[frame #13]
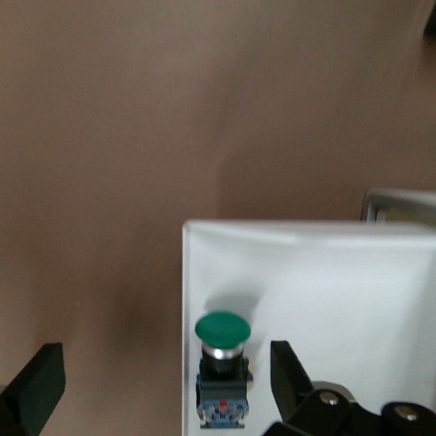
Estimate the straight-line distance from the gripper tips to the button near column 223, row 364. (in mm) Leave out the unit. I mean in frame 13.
75
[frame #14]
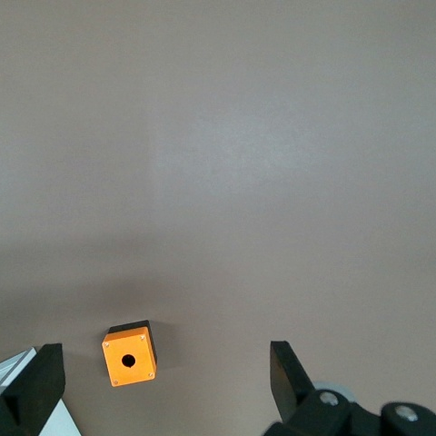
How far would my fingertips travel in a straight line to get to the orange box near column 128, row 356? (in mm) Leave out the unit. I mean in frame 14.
448
